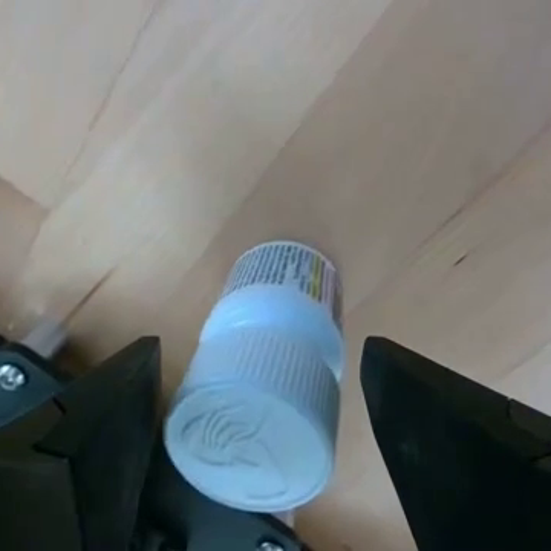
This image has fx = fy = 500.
Determine whether the white cap is within 0.9 cm of the end-effector fingertips.

no

